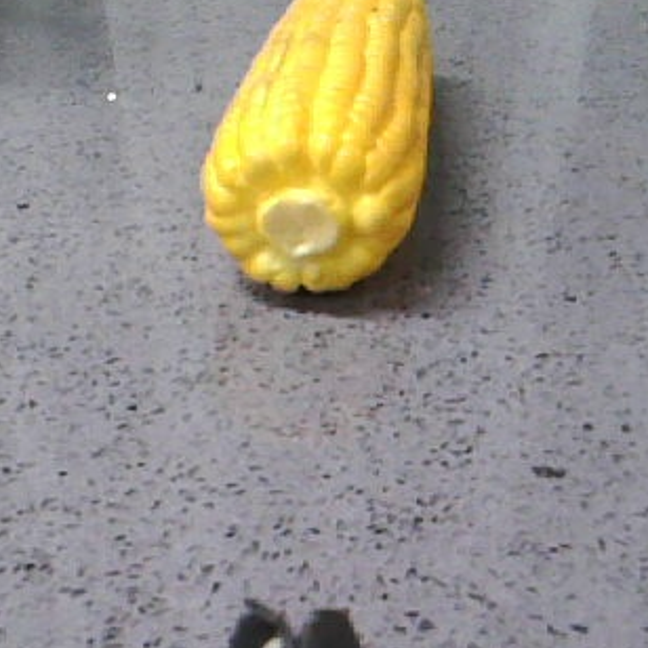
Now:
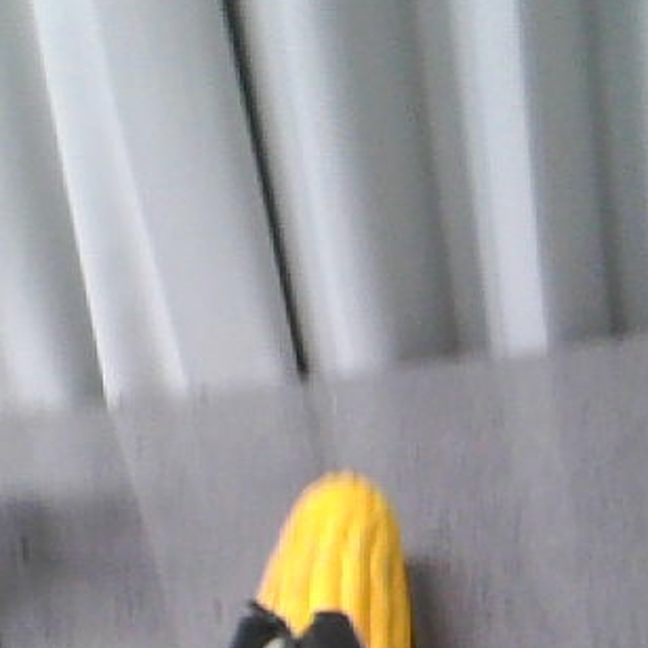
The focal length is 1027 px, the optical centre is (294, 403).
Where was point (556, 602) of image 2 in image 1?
[582, 141]
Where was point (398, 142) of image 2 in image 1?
out of view
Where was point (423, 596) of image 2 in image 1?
[434, 112]
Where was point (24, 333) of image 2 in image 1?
out of view
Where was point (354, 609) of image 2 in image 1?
[381, 76]
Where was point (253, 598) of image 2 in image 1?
[239, 82]
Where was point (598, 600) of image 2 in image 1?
[629, 147]
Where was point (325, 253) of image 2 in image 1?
out of view
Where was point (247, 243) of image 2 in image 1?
out of view
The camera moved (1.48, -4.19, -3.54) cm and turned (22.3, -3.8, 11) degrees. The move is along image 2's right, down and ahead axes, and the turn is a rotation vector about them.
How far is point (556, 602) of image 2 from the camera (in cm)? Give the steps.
Same point in image 1: (582, 141)
Lens distortion: small
Corrected for the turn = (582, 141) rotated by (-22.3, 3.8, -11) degrees = (630, 488)
Parallax in y = 488 - 602 = -114 px
Pixels from centre = 488 - 403 = 85 px
Depth = (focal length * move down - pixels from centre * move ahead) / parallax = (1027 * (-4.19) - 85 * (-3.54)) / (-114) = (-4303.13 - (-300.9)) / (-114) = -4002.23 / (-114) = 35.1 cm
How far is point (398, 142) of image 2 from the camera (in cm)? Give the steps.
Same point in image 1: out of view, so can't triangulate
Estimated depth ~ 70.4 cm
